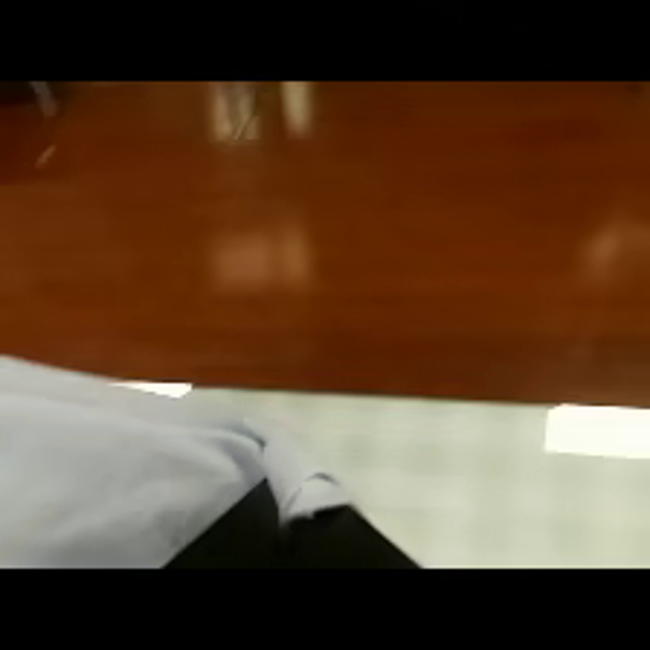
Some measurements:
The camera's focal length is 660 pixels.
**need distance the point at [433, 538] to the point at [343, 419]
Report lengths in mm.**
About 156 mm, straight-line.

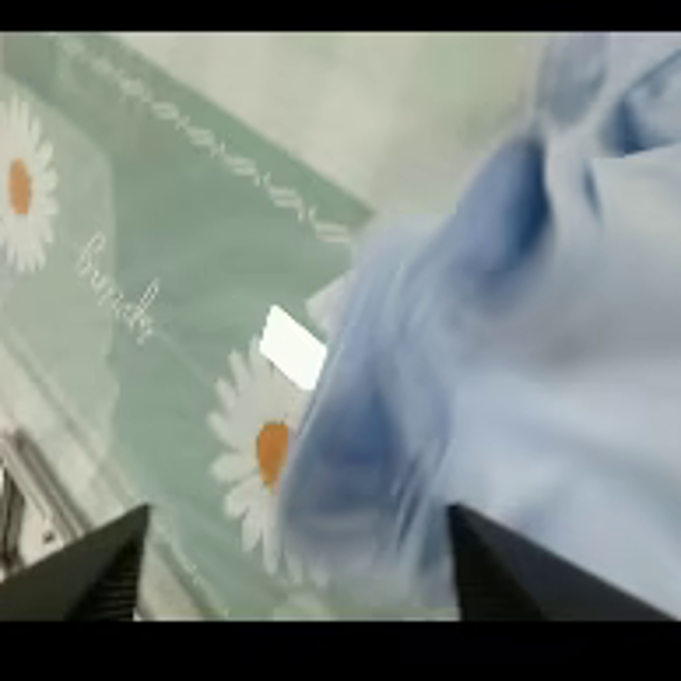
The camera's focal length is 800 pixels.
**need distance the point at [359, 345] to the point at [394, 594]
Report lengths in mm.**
About 107 mm, straight-line.

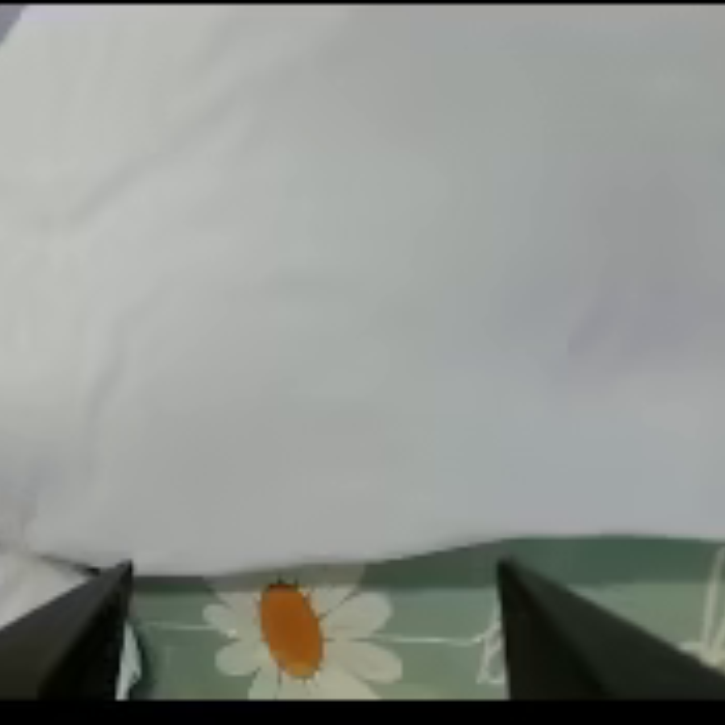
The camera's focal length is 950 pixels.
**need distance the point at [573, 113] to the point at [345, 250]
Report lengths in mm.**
About 94 mm, straight-line.

